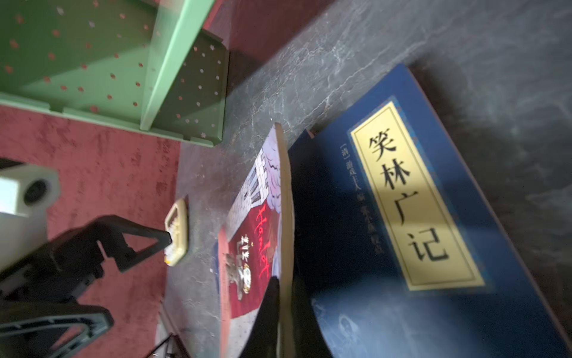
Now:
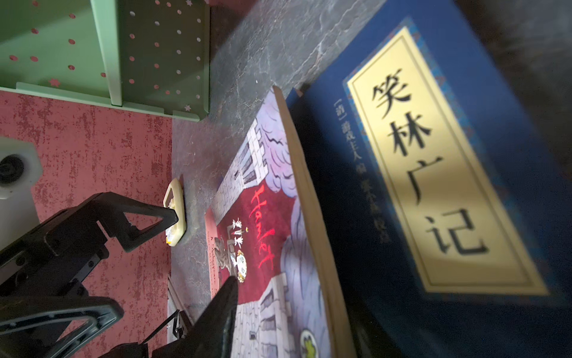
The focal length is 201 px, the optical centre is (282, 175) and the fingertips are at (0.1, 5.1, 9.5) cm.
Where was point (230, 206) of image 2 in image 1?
[240, 223]
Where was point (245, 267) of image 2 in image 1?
[249, 279]
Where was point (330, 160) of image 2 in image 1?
[337, 188]
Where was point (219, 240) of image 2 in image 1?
[230, 255]
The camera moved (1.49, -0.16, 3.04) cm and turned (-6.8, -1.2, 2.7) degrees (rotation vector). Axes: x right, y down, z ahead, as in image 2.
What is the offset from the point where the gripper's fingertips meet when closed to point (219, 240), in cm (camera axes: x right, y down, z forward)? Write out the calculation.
Match in image 1: (230, 255)
Lens distortion: small
Without the rotation = (230, 255) rotated by (6.8, 1.2, -2.7) degrees = (240, 230)
Shift in x = 240 - 219 = 21 px
Pixels from centre = 240 - 282 = -42 px
Depth = (focal length · move right - pixels from centre · move ahead) / shift = (201 · 1.49 - (-42) · 3.04) / 21 = (299.49 - (-127.68)) / 21 = 427.17 / 21 = 20.3 cm
Right of the camera ≈ -6.4 cm
Down from the camera ≈ 6.1 cm
From the fingertips = (right, down, depth) - fingertips = (-6.4, 6.1, 20.3) - (0.1, 5.1, 9.5) = (-6.5, 1.0, 10.8) cm
If I closed now, would that point be between the fingertips? no
